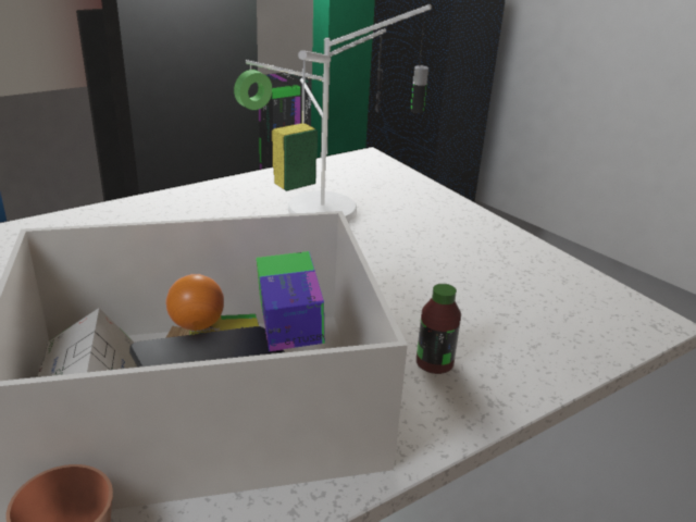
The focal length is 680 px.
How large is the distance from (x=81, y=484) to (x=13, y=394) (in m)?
0.113

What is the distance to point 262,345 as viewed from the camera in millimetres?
763

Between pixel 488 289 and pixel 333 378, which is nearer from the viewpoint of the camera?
pixel 333 378

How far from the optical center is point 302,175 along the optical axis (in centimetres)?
109.7

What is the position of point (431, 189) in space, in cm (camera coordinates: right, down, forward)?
(17.2, -14.7, 141.2)

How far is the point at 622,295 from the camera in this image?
1.087 meters

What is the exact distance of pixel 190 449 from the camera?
67.0 cm

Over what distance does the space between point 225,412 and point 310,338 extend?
13.9cm

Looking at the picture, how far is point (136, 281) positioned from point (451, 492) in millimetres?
1264

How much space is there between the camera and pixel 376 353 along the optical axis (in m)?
0.662

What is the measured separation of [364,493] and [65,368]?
34.7cm

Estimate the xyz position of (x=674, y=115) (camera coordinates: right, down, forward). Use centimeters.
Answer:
(126.5, -56.2, 265.2)

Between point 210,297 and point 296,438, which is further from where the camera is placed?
point 210,297

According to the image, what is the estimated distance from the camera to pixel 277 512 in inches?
27.29

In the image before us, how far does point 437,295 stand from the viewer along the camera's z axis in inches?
33.53

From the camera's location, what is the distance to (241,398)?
0.653m

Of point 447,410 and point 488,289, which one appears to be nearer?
point 447,410
